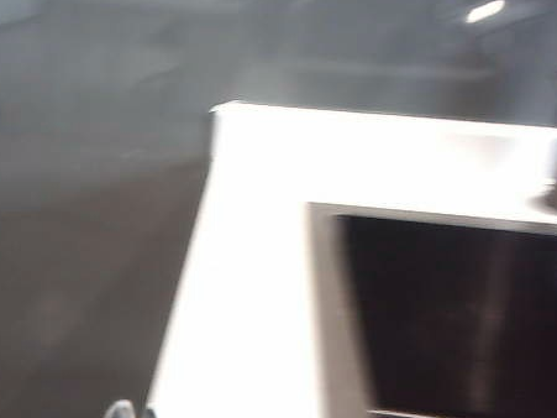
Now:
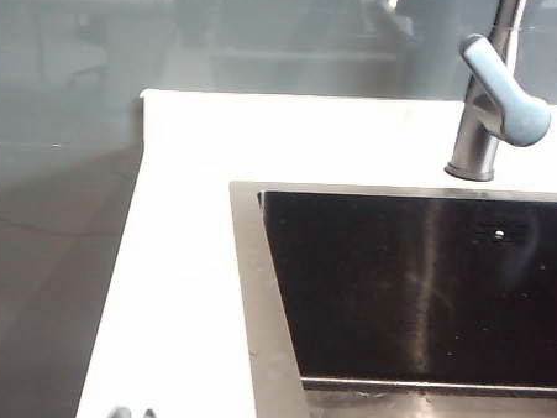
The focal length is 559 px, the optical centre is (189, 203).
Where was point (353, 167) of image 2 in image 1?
[432, 192]
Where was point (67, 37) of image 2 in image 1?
[144, 42]
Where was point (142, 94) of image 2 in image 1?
[216, 108]
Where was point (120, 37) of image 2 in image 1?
[197, 44]
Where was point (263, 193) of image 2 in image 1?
[340, 216]
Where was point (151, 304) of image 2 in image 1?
[216, 329]
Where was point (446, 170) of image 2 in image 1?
[533, 201]
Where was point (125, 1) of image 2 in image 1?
[204, 8]
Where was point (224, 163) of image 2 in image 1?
[294, 179]
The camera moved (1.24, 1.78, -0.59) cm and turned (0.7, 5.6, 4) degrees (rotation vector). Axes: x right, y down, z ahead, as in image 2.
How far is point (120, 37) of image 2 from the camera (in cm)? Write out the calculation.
In image 1: (197, 44)
Lens distortion: small
With the camera's turn undone = (197, 44) rotated by (-0.7, -5.6, -4) degrees = (131, 52)
Disparity in y = 52 - 37 = 15 px
Pixels from centre = 52 - 203 = -151 px
Depth = (focal length * move down - pixels from centre * move ahead) / disparity = (559 * 1.78 - (-151) * (-0.59)) / 15 = (995.02 - 89.09) / 15 = 905.93 / 15 = 60.4 cm
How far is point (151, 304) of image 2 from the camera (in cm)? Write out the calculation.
In image 1: (216, 329)
Lens distortion: small
With the camera's turn undone = (216, 329) rotated by (-0.7, -5.6, -4) degrees = (170, 336)
Disparity in y = 336 - 304 = 32 px
Pixels from centre = 336 - 203 = 133 px
Depth = (focal length * move down - pixels from centre * move ahead) / disparity = (559 * 1.78 - 133 * (-0.59)) / 32 = (995.02 - (-78.47)) / 32 = 1073.49 / 32 = 33.5 cm
